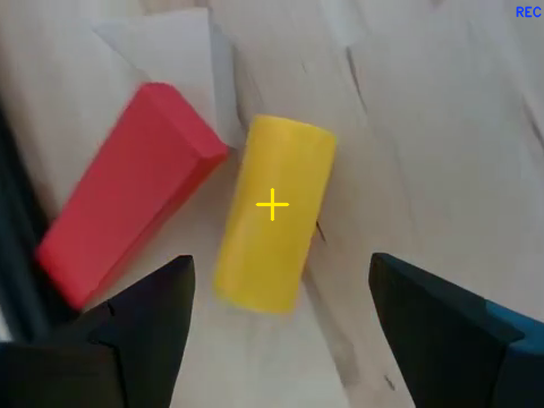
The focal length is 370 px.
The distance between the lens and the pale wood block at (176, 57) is 4.4 in.
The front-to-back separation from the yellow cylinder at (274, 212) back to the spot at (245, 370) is 1.2 in.
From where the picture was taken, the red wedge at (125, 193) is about 4.4 in away.
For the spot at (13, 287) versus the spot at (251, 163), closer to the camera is the spot at (251, 163).
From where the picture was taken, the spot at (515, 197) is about 5.0 in away.
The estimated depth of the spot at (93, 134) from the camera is 5.8 in.
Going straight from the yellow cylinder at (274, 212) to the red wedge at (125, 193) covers 1.8 in.
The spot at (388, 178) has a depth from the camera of 5.2 in.
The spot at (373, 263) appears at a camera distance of 4.2 in.
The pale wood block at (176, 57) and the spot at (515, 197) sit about 4.7 in from each other.
